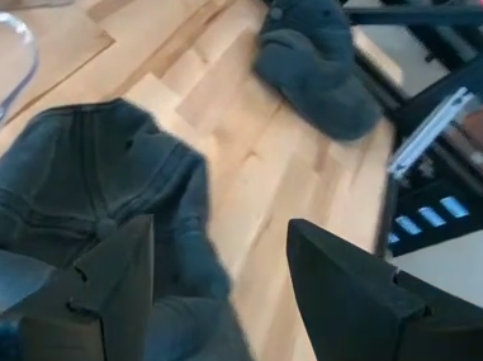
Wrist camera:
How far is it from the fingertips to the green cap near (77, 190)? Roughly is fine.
roughly 9 inches
